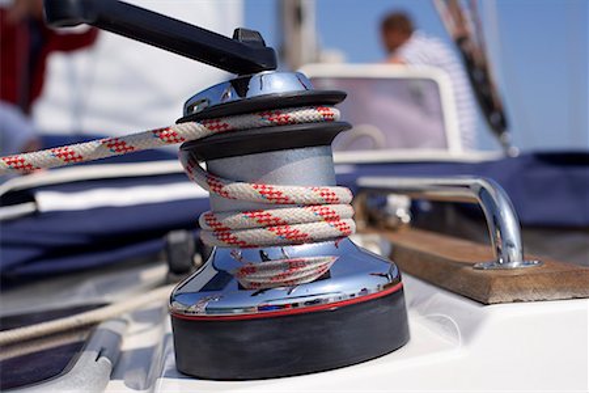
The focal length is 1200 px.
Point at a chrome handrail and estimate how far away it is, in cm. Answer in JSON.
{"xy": [467, 194], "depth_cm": 91.5}
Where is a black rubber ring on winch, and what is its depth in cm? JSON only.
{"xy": [266, 132], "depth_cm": 75.2}
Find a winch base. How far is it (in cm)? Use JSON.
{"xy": [289, 339], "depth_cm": 74.0}
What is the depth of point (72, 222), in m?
1.356
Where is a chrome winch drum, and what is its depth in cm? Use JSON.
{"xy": [296, 311], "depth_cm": 74.0}
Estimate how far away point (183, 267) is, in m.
1.081
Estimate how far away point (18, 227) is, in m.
1.327
